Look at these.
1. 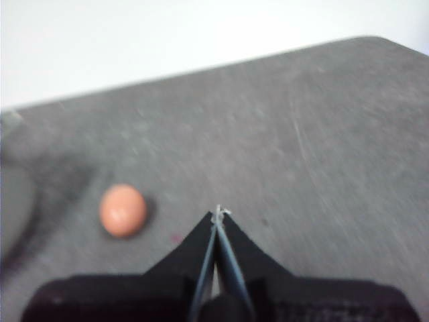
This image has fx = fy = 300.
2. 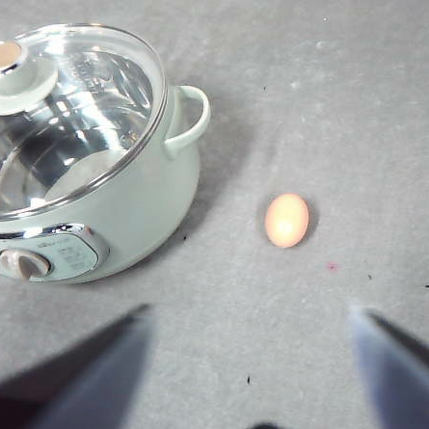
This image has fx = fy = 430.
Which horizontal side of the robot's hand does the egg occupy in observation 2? Right.
